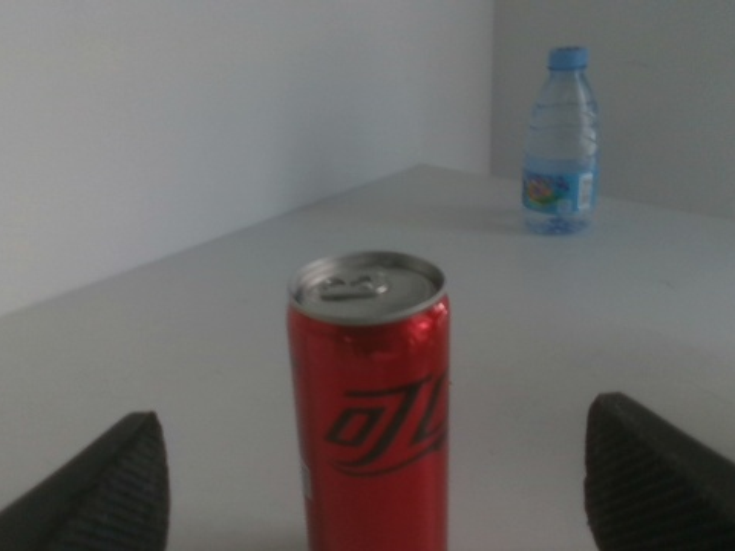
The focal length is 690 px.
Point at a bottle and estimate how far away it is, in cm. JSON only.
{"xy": [561, 138], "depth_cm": 60.0}
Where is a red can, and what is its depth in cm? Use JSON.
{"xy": [366, 383], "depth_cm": 20.5}
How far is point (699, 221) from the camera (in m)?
0.648
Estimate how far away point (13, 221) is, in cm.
56.3
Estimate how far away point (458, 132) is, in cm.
91.5
